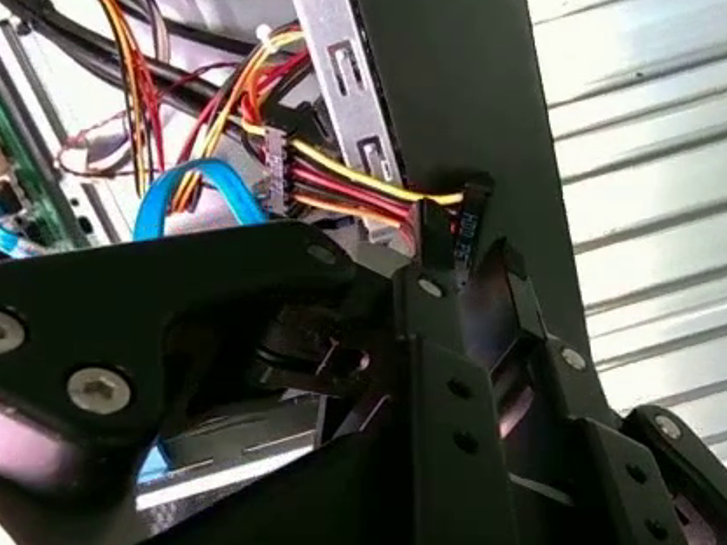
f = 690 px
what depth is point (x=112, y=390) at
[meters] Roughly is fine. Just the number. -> 0.07
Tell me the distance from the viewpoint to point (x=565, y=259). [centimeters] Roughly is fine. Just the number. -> 18
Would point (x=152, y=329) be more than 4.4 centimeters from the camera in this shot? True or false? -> True.
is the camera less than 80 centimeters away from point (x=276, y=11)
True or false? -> True.
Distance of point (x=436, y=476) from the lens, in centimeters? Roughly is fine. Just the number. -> 8
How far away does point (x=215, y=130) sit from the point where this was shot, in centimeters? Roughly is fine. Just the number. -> 26
